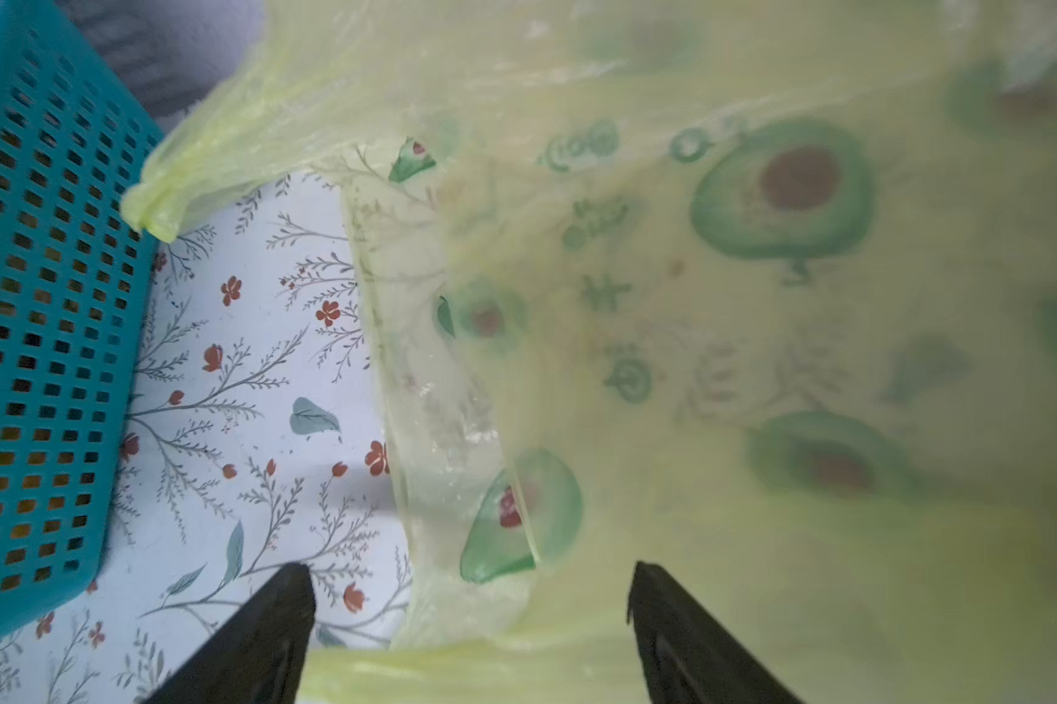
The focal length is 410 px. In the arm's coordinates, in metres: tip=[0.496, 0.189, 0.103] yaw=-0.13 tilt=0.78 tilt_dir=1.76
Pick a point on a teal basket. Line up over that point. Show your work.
Teal basket: at (24, 282)
Going straight down, the gripper lands at: (535, 541)
Gap right in the picture ≈ -0.227 m
Gap up in the picture ≈ 0.106 m
Picture right, in the arm's axes = (cos(yaw), sin(yaw)) = (cos(-0.13), sin(-0.13)) = (0.992, -0.130)
Picture up, in the arm's axes = (-sin(yaw), cos(yaw)) = (0.130, 0.992)
Move = gap right * picture right + gap up * picture up = -0.227 * (0.992, -0.130) + 0.106 * (0.130, 0.992) = (-0.211, 0.135) m
New position = tip + move = (0.496, 0.189) + (-0.211, 0.135) = (0.285, 0.324) m
Distance to move = sqrt((-0.211)^2 + 0.135^2) = 0.250 m
Lined up to begin with (within 0.02 m)? 0.250 >= 0.02, so no
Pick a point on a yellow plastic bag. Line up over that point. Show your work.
Yellow plastic bag: at (706, 224)
Going straight down, the gripper lands at: (535, 541)
Gap right in the picture ≈ 0.080 m
Gap up in the picture ≈ 0.124 m
Picture right, in the arm's axes = (cos(yaw), sin(yaw)) = (cos(-0.13), sin(-0.13)) = (0.992, -0.130)
Picture up, in the arm's axes = (-sin(yaw), cos(yaw)) = (0.130, 0.992)
Move = gap right * picture right + gap up * picture up = 0.080 * (0.992, -0.130) + 0.124 * (0.130, 0.992) = (0.095, 0.113) m
New position = tip + move = (0.496, 0.189) + (0.095, 0.113) = (0.591, 0.302) m
Distance to move = sqrt(0.095^2 + 0.113^2) = 0.148 m
Lined up to begin with (within 0.02 m)? 0.148 >= 0.02, so no
